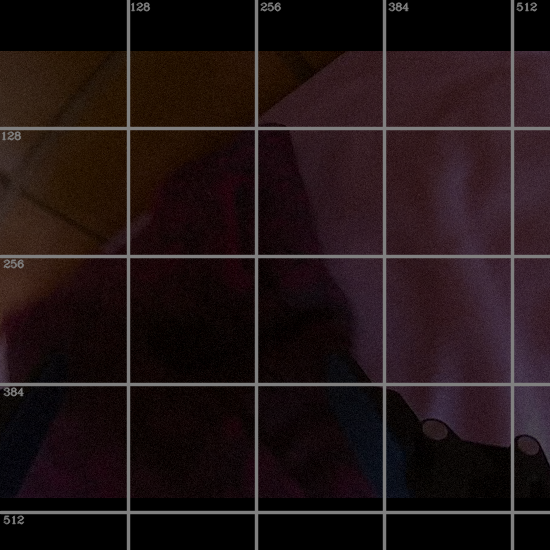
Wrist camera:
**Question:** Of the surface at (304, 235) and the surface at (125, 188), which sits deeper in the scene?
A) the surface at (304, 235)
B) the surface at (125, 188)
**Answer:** B

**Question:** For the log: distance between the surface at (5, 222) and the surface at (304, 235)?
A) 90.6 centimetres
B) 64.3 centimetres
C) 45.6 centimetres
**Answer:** C

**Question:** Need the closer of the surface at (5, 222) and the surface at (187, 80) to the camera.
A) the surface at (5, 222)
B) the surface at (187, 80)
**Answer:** B

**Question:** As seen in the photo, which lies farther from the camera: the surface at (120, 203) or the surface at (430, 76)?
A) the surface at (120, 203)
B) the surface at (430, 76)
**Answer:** A

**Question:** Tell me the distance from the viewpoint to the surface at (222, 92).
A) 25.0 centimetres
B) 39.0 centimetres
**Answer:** B

